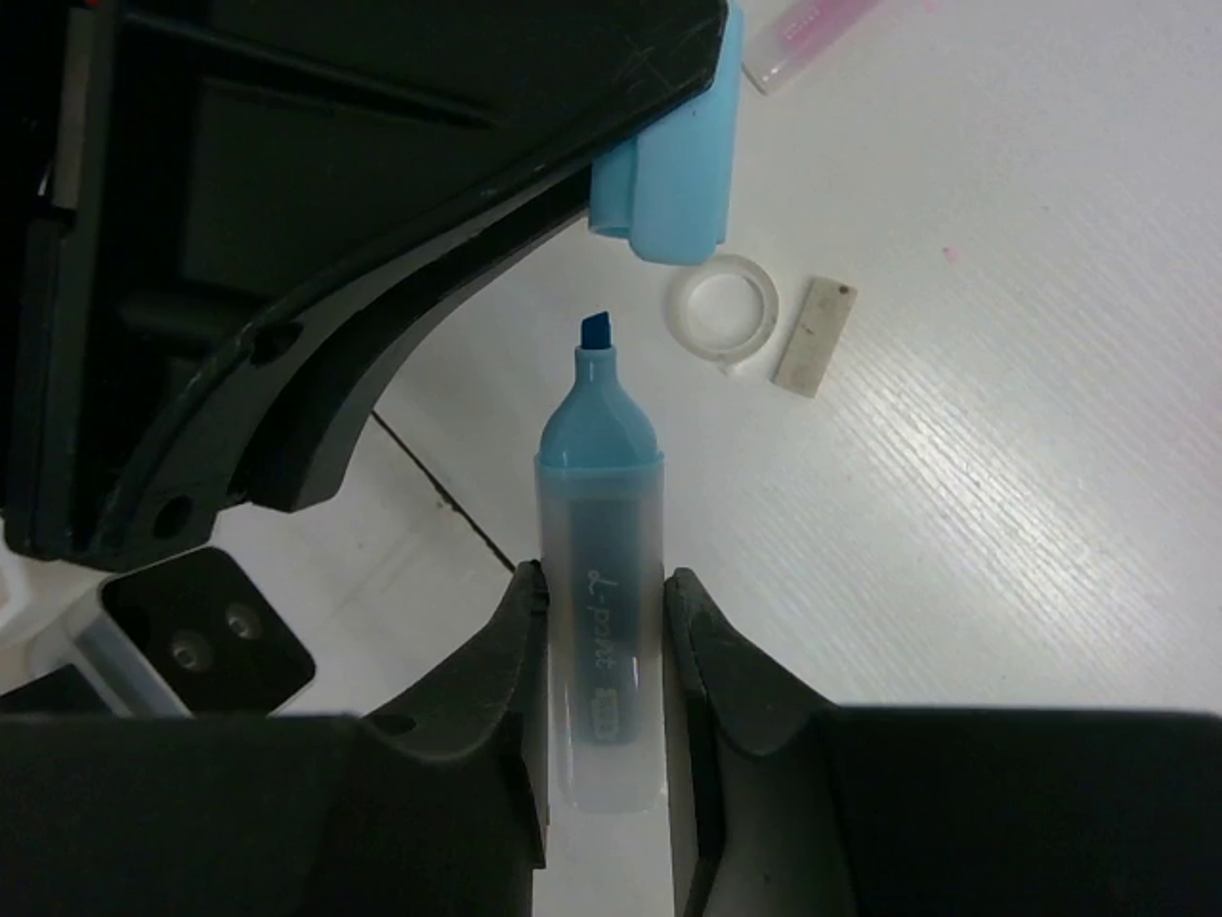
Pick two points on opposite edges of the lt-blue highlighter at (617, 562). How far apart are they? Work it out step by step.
Physical size ≈ 2.2 cm
Edge pixels: (543, 562), (661, 562)
Size in the image = 661 - 543 = 118 px
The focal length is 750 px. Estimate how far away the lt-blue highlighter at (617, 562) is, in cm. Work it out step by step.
Distance from the camera = focal length * physical size / size in the image = 750 * 2.2 / 118 = 14.0 cm
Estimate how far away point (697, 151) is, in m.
0.11
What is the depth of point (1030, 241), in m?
0.33
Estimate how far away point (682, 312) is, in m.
0.37
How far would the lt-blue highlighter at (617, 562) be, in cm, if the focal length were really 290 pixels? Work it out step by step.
Distance from the camera = focal length * physical size / size in the image = 290 * 2.2 / 118 = 5.4 cm
